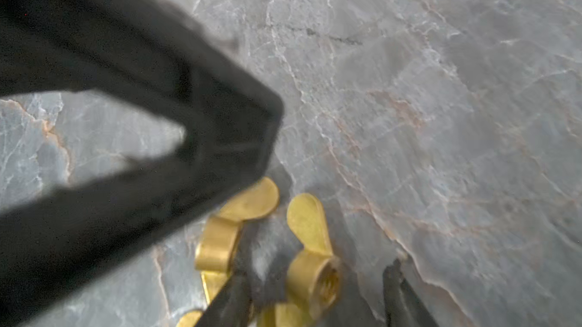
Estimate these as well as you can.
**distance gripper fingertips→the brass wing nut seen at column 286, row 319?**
1.2 centimetres

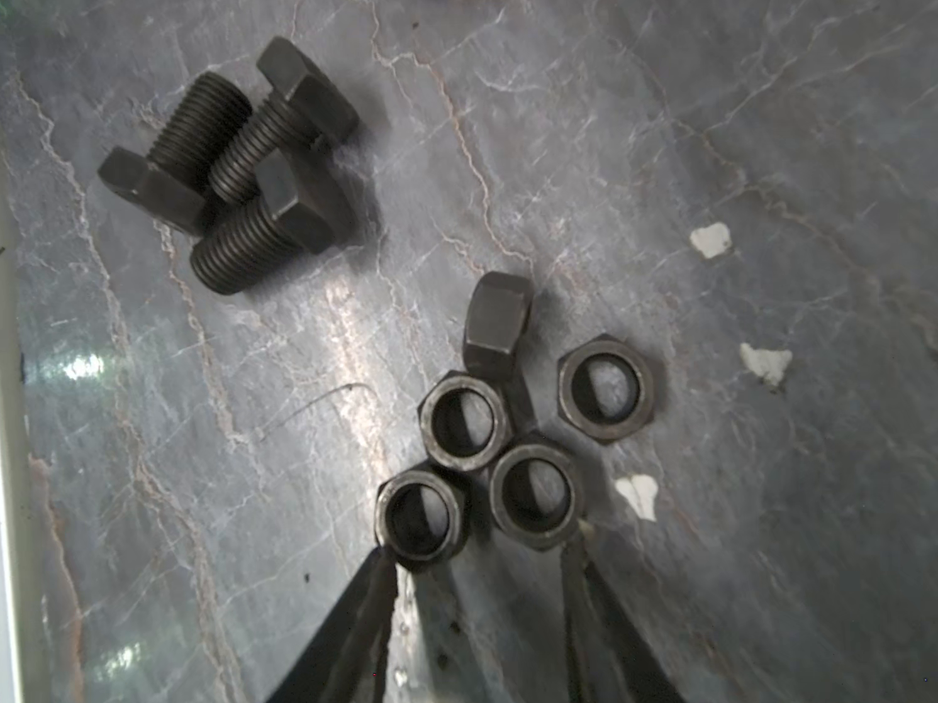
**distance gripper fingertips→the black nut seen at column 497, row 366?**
4.5 centimetres

